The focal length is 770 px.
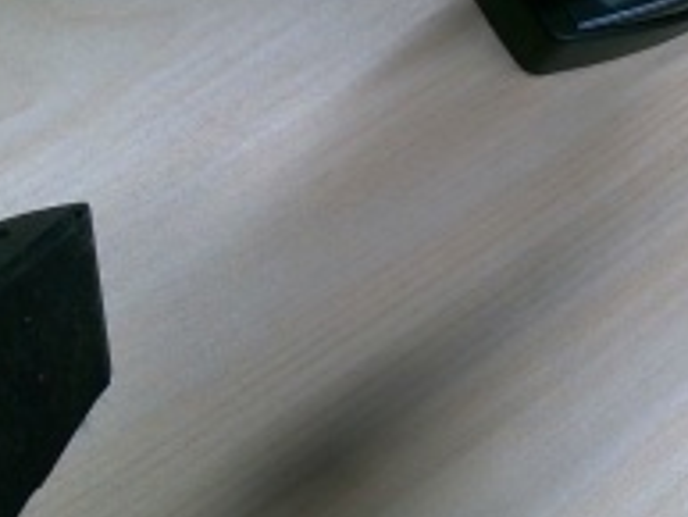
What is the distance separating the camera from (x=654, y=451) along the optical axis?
0.147 metres

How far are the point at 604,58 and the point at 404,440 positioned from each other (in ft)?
0.308

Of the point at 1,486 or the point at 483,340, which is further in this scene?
the point at 483,340

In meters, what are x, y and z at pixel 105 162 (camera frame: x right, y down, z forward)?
(-0.046, -0.019, 0.157)

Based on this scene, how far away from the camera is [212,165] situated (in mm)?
158

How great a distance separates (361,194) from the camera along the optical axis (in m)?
0.158

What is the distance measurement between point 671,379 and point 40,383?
12.0 cm

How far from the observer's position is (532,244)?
0.157m

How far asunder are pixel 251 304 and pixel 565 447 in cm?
6.6

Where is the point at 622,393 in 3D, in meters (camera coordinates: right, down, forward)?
(0.055, 0.027, 0.150)

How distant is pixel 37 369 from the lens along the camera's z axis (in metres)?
0.080

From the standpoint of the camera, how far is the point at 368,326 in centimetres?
15.1

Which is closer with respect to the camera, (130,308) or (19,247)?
(19,247)

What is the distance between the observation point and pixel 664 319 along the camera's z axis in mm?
154

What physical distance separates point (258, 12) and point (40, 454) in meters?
0.113

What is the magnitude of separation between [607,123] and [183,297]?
9.7 centimetres

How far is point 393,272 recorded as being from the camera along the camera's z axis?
6.05 inches

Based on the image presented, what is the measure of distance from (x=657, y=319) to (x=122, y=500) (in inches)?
4.25

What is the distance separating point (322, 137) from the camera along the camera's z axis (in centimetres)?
16.1

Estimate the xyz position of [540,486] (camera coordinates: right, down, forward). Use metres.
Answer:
(0.037, 0.043, 0.144)

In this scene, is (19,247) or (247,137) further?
(247,137)
